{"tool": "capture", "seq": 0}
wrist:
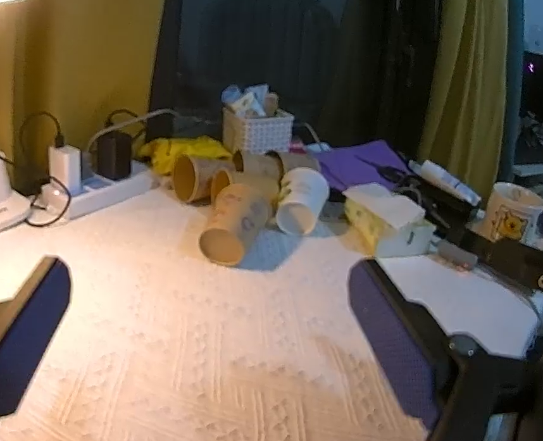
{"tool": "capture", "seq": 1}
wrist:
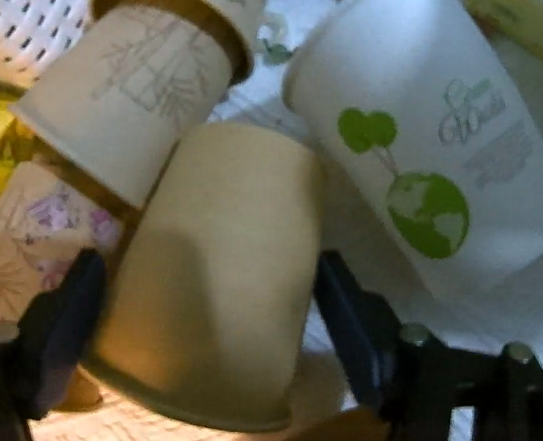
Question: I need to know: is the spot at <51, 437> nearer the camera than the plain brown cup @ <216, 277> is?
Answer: No

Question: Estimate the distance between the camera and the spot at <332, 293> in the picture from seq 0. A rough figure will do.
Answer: 0.42 meters

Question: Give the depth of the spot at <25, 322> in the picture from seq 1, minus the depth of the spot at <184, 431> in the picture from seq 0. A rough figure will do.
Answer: -0.17 meters

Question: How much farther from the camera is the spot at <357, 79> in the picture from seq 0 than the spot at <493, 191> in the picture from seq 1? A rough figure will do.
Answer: 1.14 meters

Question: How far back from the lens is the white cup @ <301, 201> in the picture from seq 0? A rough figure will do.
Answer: 0.50 meters

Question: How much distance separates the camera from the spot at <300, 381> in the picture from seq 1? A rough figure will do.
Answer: 0.14 meters

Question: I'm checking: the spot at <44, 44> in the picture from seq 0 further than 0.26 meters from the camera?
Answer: Yes

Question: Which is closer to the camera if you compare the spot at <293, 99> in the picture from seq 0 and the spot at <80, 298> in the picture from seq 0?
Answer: The spot at <80, 298> in the picture from seq 0

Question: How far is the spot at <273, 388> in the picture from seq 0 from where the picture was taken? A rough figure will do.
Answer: 0.29 meters

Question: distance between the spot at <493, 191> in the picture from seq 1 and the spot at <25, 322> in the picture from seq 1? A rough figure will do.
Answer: 0.11 meters

